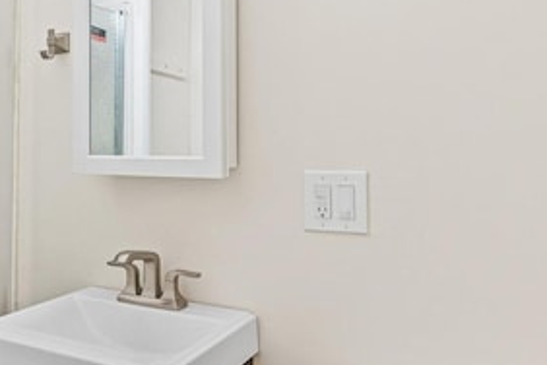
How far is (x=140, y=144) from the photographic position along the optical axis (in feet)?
4.42

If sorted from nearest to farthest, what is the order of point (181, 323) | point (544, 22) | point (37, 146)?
point (544, 22) → point (181, 323) → point (37, 146)

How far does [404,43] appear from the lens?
3.90ft

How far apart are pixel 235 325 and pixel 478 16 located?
750 millimetres

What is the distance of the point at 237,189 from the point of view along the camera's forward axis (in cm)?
133

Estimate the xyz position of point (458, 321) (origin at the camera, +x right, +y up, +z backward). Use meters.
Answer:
(0.33, -0.25, -1.19)

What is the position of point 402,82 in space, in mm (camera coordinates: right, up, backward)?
(240, 194, -1194)

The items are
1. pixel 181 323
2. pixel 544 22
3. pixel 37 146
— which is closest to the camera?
pixel 544 22

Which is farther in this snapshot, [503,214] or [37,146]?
[37,146]

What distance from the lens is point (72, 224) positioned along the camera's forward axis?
1.51 meters

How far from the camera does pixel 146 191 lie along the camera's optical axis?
1.42 meters

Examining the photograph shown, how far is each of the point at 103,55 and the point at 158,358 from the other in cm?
70

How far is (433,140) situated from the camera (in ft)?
3.88

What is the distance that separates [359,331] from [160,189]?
535 millimetres

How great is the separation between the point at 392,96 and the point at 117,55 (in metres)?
0.63

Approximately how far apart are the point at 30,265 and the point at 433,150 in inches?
42.7

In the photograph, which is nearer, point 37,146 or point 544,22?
point 544,22

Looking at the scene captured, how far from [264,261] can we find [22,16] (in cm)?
95

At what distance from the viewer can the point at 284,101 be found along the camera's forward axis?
1.28 m

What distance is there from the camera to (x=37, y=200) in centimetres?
156

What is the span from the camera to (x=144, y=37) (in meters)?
1.33

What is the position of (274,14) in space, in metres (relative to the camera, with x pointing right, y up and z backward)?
(0.00, 0.36, -1.27)
